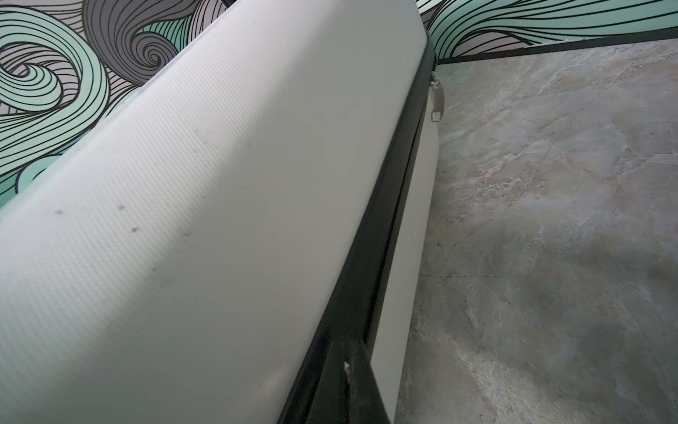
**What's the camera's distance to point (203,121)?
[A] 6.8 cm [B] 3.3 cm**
[A] 6.8 cm

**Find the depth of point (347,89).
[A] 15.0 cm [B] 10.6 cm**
[B] 10.6 cm

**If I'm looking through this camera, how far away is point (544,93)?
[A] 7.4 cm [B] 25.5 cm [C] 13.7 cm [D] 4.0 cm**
[B] 25.5 cm

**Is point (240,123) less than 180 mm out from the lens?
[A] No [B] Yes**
[B] Yes

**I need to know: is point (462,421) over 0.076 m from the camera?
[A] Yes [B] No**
[A] Yes

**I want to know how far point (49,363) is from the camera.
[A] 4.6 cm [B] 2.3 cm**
[A] 4.6 cm

